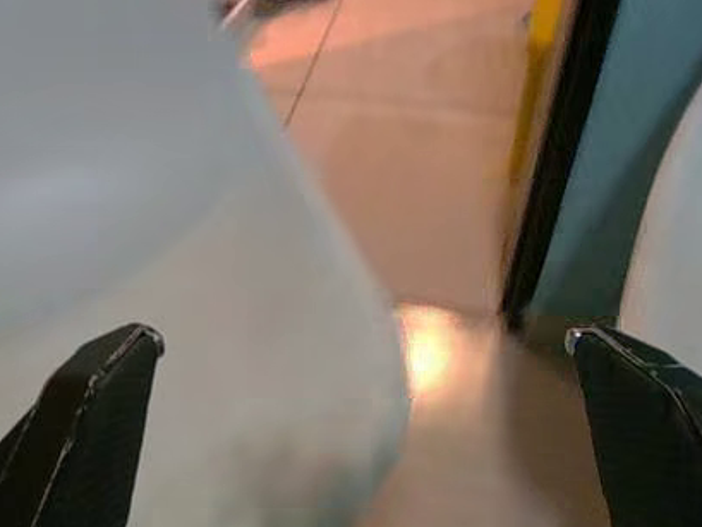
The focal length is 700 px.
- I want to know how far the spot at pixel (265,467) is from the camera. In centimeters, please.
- 48.6 cm
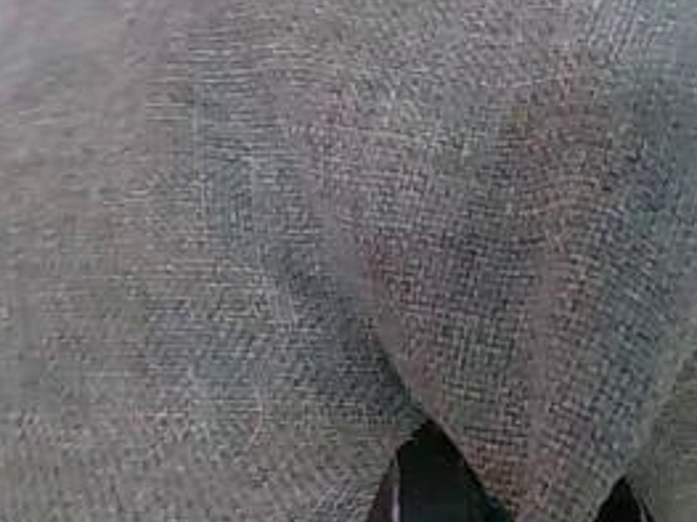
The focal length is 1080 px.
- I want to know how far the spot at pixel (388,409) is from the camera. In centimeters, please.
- 10.7 cm
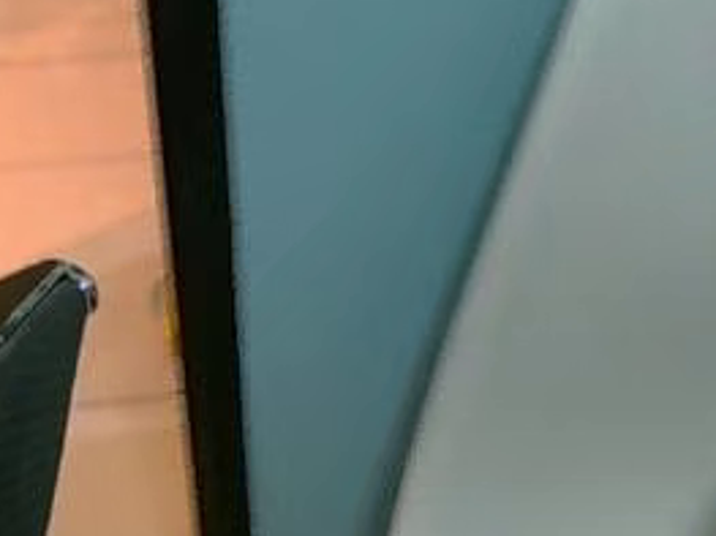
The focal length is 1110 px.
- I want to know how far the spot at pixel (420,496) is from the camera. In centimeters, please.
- 53.5 cm
